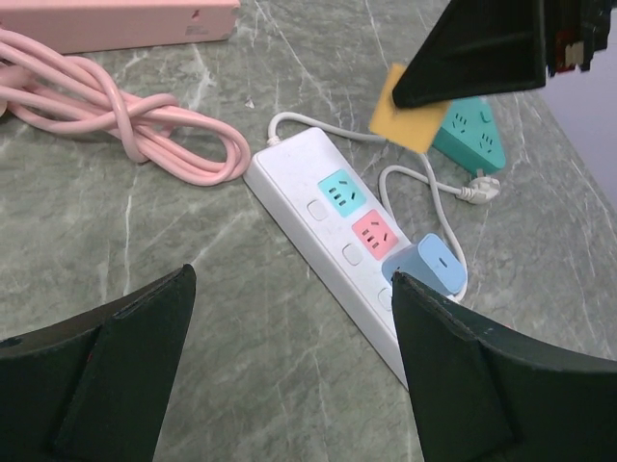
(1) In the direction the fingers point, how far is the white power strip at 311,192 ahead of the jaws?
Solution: approximately 124 millimetres
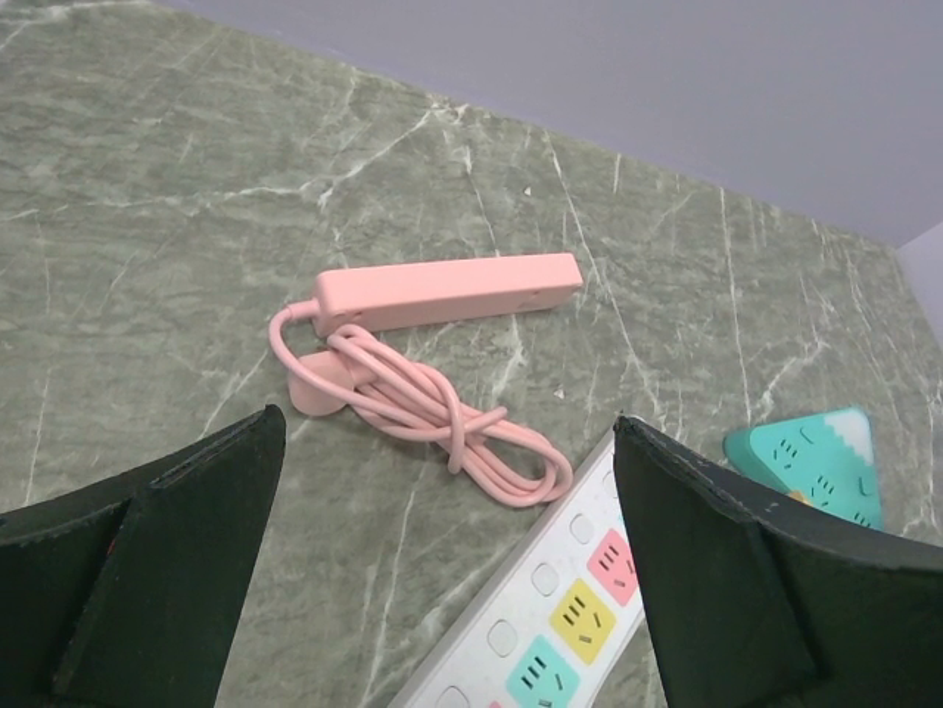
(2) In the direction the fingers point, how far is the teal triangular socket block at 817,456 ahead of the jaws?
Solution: approximately 157 millimetres
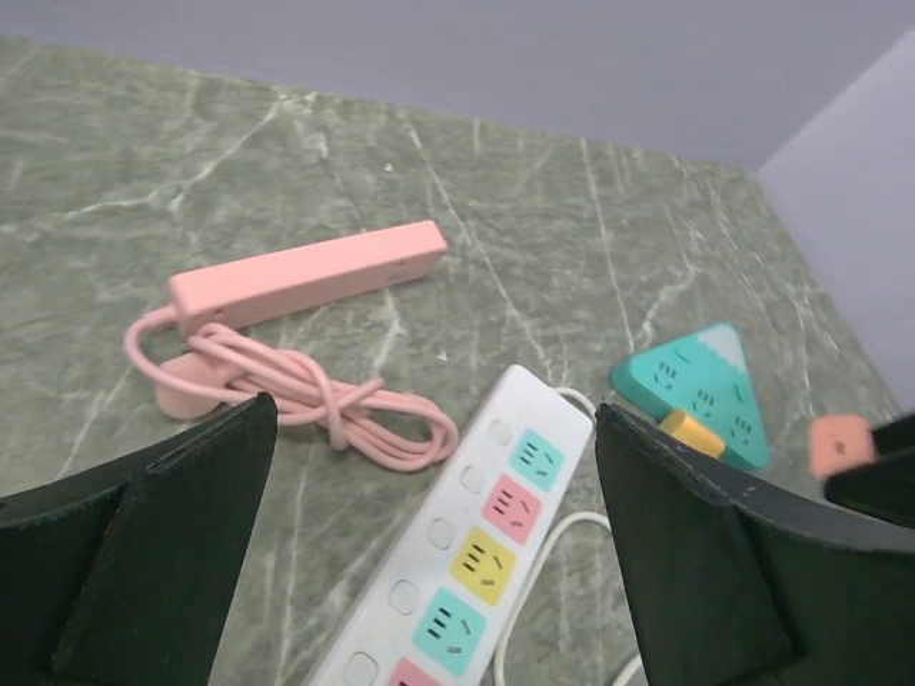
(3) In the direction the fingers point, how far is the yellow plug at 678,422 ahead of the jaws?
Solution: approximately 159 millimetres
